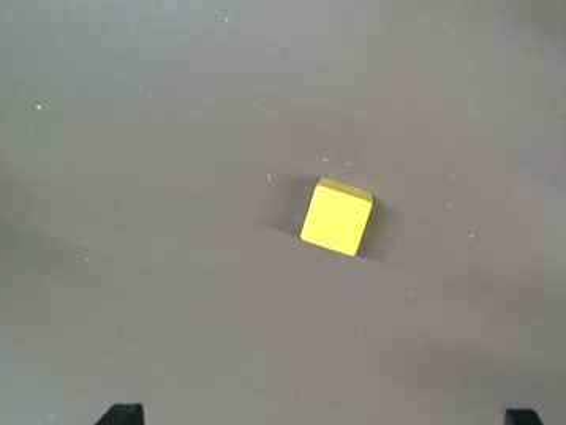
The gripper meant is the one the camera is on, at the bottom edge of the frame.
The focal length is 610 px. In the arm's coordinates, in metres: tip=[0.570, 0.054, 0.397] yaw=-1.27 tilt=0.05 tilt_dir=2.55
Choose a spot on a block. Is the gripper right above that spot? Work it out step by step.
Block: at (337, 217)
Where the gripper would land: (370, 210)
Error right in the picture ≈ -0.028 m
Error up in the picture ≈ -0.005 m
Picture right, in the arm's axes = (cos(yaw), sin(yaw)) = (cos(-1.27), sin(-1.27)) = (0.296, -0.955)
Picture up, in the arm's axes = (-sin(yaw), cos(yaw)) = (0.955, 0.296)
Move = error right · picture right + error up · picture up = -0.028 · (0.296, -0.955) + (-0.005) · (0.955, 0.296) = (-0.013, 0.025) m
Target = tip + move = (0.570, 0.054) + (-0.013, 0.025) = (0.557, 0.079) m
Distance to move = √((-0.013)² + 0.025²) = 0.028 m
Lined up (within 0.02 m)? 0.028 ≥ 0.02, so no
